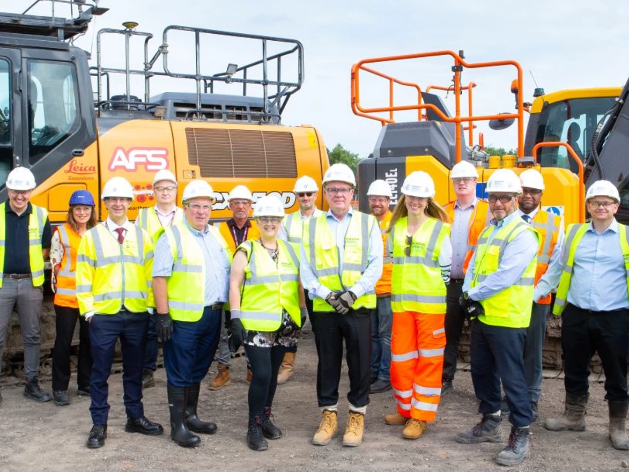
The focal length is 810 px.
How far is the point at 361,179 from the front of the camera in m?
8.99

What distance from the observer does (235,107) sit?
982 cm

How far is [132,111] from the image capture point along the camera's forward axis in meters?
8.80

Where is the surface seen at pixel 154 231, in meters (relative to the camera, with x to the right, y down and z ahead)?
(-1.41, -0.04, 7.07)

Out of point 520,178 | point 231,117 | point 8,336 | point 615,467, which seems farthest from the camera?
point 231,117

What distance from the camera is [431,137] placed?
8.57m

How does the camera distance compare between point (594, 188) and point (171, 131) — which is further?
point (171, 131)

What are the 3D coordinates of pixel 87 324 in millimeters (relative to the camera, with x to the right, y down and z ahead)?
(-1801, 700, 6392)

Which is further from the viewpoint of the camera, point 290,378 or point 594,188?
point 290,378

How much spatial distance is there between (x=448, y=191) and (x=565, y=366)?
2796 millimetres

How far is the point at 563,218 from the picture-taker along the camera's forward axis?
7866 mm

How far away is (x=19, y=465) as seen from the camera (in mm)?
5503

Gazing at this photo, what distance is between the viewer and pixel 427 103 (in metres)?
9.72

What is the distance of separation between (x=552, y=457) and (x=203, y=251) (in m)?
2.86

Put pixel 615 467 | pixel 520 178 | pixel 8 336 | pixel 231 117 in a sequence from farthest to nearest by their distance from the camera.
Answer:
pixel 231 117
pixel 8 336
pixel 520 178
pixel 615 467

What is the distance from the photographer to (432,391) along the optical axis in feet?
19.7

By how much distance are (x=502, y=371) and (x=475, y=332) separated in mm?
404

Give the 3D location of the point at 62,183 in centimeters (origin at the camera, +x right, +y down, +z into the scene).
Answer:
(-234, -49, 747)

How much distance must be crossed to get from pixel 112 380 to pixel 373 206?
10.7 feet

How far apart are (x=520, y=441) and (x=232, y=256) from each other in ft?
9.07

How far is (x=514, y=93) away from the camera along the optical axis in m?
9.63

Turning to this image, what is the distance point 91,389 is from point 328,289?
187 centimetres

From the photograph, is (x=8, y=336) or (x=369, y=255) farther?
(x=8, y=336)
